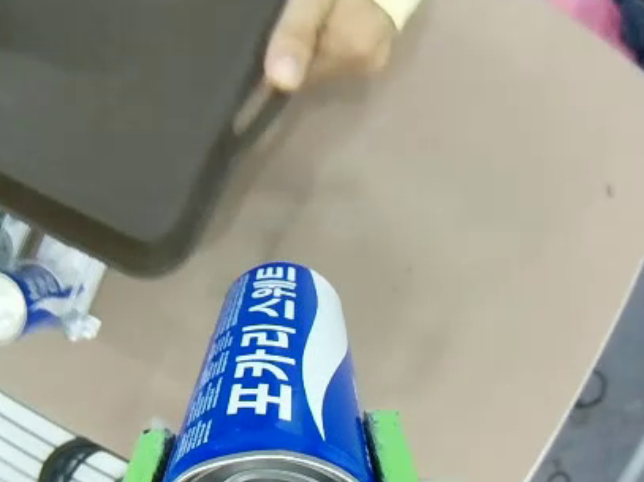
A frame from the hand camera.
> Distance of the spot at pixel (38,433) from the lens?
about 64 centimeters
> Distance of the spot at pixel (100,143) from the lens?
about 35 centimeters
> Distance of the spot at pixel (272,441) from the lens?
about 11 centimeters
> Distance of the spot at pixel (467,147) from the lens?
about 53 centimeters
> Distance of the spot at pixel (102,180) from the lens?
about 35 centimeters
